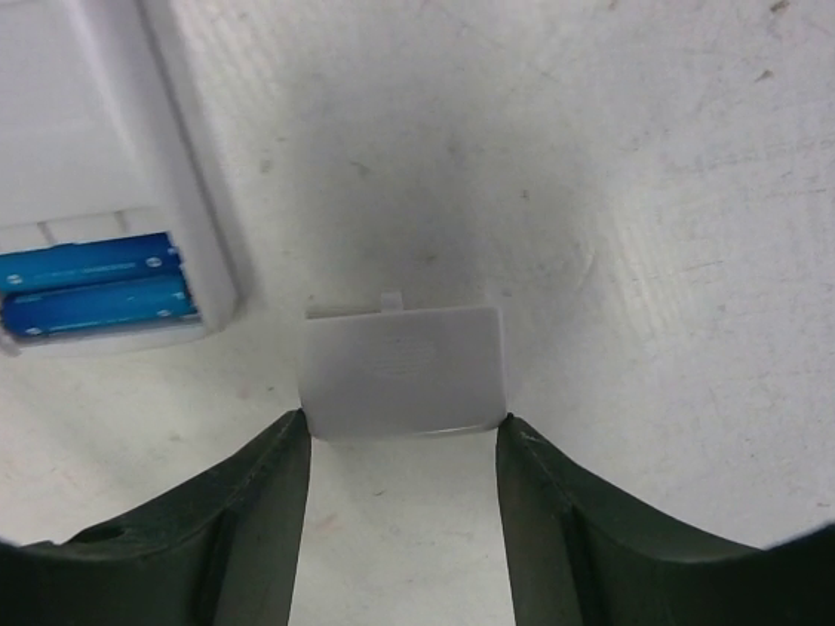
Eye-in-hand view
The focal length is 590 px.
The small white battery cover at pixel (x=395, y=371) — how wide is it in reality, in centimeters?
about 4.8 cm
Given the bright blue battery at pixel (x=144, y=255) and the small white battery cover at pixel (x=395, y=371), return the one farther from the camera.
the small white battery cover
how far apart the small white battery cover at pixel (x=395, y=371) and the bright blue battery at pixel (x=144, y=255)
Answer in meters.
about 0.060 m
